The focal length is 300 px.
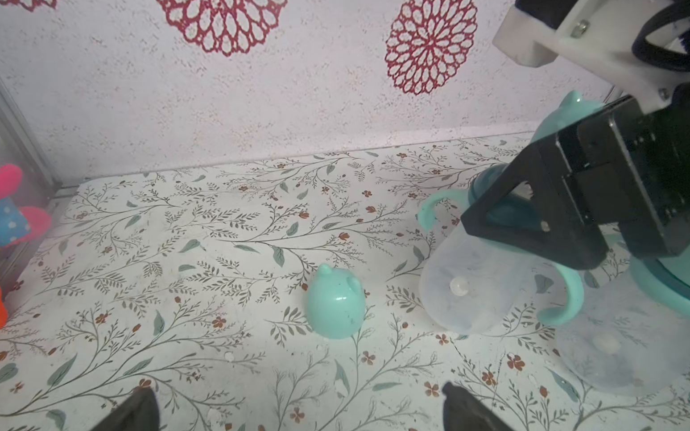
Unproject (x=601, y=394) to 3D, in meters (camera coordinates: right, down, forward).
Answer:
(0.231, 0.154, 0.297)

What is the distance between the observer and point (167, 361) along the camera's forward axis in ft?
0.915

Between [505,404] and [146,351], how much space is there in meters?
0.352

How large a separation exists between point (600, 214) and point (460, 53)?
0.526 m

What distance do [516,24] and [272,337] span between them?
30.7cm

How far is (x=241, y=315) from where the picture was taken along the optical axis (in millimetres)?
324

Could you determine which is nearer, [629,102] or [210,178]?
[629,102]

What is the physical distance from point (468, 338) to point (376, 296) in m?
0.102

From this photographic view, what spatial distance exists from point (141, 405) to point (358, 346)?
10.13 inches

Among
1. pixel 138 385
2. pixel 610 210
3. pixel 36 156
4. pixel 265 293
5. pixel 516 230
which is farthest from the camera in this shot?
pixel 36 156

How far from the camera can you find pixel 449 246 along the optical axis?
28.0cm

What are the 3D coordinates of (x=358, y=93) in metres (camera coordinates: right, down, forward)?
(0.020, -0.213, 0.581)

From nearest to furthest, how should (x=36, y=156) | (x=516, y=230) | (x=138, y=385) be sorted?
(x=516, y=230), (x=138, y=385), (x=36, y=156)

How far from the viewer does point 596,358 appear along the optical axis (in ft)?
0.997

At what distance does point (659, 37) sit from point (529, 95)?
1.978ft

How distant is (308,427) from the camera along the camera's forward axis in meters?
0.251

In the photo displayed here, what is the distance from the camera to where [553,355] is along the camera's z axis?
319 millimetres

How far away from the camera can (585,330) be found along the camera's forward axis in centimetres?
31.3

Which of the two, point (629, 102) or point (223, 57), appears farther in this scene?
point (223, 57)

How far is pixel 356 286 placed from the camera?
305 millimetres

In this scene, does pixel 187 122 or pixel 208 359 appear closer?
pixel 208 359

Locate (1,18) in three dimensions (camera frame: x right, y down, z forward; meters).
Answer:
(-0.490, -0.266, 0.381)

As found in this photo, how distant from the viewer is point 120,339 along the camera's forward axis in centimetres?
29.2
